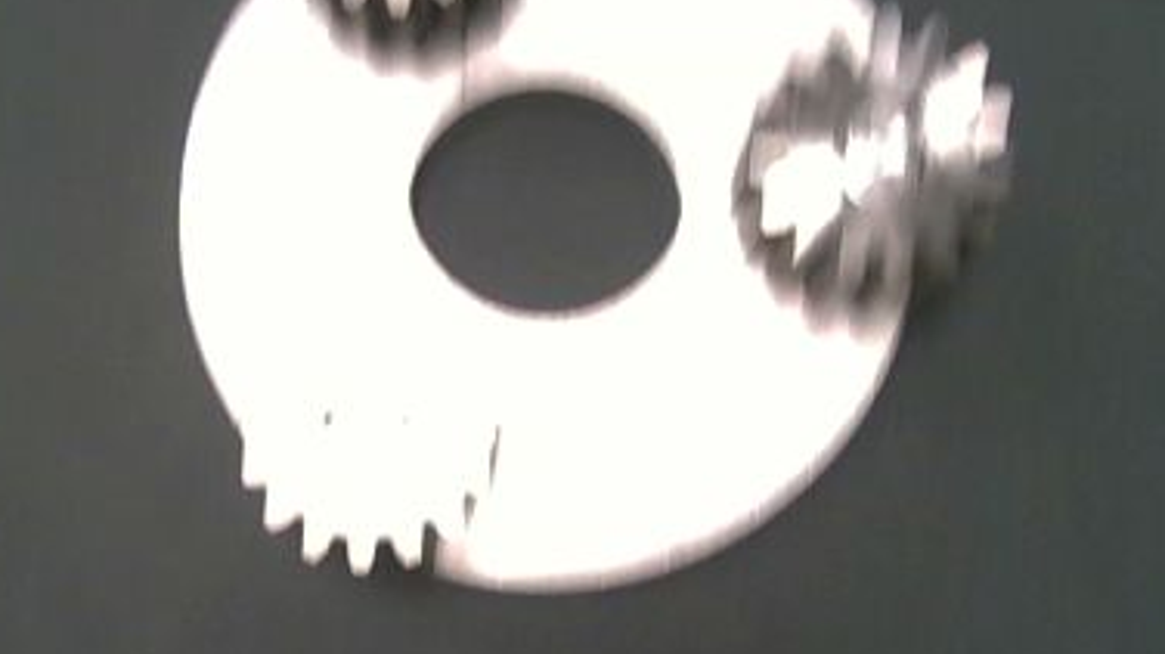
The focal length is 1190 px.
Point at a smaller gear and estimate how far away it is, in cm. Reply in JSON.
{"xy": [875, 165], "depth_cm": 19.2}
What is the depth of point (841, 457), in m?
0.219
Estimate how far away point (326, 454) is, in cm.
21.0
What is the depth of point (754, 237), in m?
0.211
